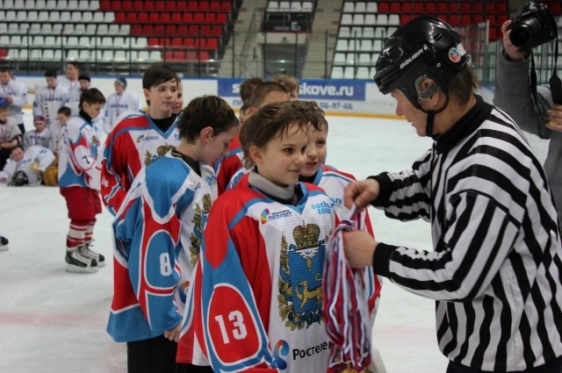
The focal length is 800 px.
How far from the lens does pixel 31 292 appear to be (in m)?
5.05

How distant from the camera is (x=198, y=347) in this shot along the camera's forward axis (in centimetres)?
198

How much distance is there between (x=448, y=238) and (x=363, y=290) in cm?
34

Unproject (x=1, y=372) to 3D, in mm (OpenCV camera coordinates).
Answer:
(-1303, 867, 3713)

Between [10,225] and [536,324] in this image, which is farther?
[10,225]

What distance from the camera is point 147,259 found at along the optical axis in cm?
240

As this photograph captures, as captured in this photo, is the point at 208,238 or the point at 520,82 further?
the point at 520,82

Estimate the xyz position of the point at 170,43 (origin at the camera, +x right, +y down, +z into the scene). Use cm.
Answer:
(-277, -360, 2005)

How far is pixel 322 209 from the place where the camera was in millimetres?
1993

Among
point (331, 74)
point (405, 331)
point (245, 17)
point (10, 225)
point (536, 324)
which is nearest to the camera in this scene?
point (536, 324)

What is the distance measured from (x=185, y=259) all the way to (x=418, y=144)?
9.77 m

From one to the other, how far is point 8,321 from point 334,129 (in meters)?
10.0

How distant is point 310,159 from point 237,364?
0.65 meters

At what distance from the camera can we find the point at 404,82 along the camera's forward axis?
1.64 meters

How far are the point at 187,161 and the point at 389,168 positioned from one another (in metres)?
7.22

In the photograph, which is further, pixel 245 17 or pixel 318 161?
pixel 245 17

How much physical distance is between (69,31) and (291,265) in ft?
66.1

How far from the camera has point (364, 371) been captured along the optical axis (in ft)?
5.88

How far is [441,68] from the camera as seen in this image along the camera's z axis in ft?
5.24

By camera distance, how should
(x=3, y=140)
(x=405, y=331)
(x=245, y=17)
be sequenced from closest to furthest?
(x=405, y=331), (x=3, y=140), (x=245, y=17)

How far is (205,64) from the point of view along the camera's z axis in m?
18.0

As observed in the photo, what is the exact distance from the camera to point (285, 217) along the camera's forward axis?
6.27 feet

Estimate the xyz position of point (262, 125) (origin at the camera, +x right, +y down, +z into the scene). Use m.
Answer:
(-0.05, -0.15, 1.97)
